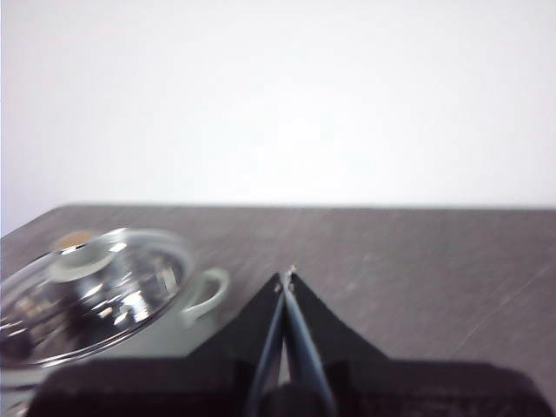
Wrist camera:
Report the point-to-point distance between the lid at <88, 291> and the handle at <204, 296>.
Answer: Straight line: 20.7 centimeters.
I'd like to know how much farther the lid at <88, 291> is than the handle at <204, 296> from where the camera is.
Answer: It's 10.6 centimeters deeper.
Which is closer to where the photo was taken from, the surface at <539, 269> or the surface at <172, 89>?
Answer: The surface at <539, 269> is in front.
Please report the distance between the lens and the surface at <437, 353>.
Answer: 46.2 centimeters.
the surface at <57, 256> further from lens than the surface at <305, 239>
Answer: nope
